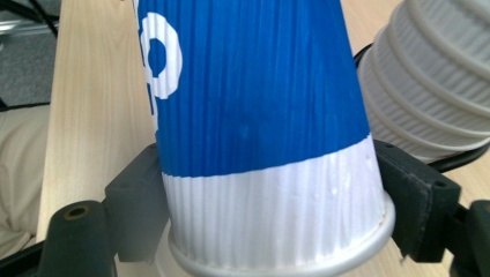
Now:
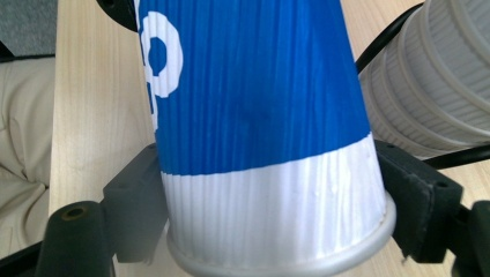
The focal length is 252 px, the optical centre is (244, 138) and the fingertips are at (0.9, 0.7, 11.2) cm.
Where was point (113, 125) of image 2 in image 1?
[105, 165]
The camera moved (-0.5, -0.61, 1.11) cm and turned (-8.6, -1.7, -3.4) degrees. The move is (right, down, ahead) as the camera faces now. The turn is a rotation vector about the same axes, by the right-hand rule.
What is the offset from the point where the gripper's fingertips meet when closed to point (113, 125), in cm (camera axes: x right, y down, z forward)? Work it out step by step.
In image 1: (105, 165)
Lens distortion: small
Without the rotation = (105, 165) rotated by (8.6, 1.7, 3.4) degrees = (115, 119)
Shift in y = 119 - 125 = -6 px, too small to triangulate
Estimated depth ≈ 23.8 cm
Right of the camera = (x - centre x) * depth / focal length = (113 - 244) * 23.8 / 252 = -12.4 cm
Down from the camera = (y - centre y) * depth / focal length = (125 - 138) * 23.8 / 252 = -1.2 cm
Offset = (right, down, depth) - fingertips = (-12.4, -1.2, 23.8) - (0.9, 0.7, 11.2) = (-13.3, -1.9, 12.6) cm
Is that point where the fingertips would close? no
